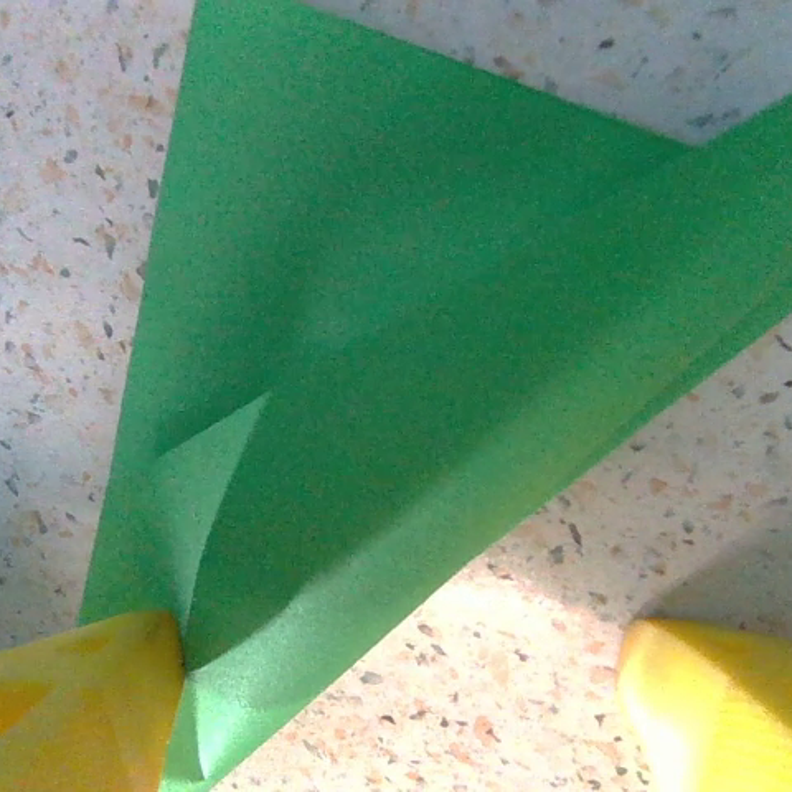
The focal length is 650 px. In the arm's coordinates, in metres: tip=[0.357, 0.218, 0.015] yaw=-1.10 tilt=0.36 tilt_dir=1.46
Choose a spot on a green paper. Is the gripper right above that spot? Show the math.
Green paper: pixel (434, 279)
Spot straight below the gripper: (418, 621)
Offset right in the image ≈ 0.003 m
Offset up in the image ≈ 0.051 m
Image right, in the arm's axes = (cos(yaw), sin(yaw)) = (cos(-1.10), sin(-1.10)) = (0.454, -0.891)
Image up, in the arm's axes = (-sin(yaw), cos(yaw)) = (0.891, 0.454)
Move = offset right × image right + offset up × image up = 0.003 × (0.454, -0.891) + 0.051 × (0.891, 0.454) = (0.047, 0.020) m
Goal = tip + move = (0.357, 0.218) + (0.047, 0.020) = (0.404, 0.238) m
Distance to move = √(0.047² + 0.020²) = 0.051 m
Lined up (within 0.02 m)? 0.051 ≥ 0.02, so no
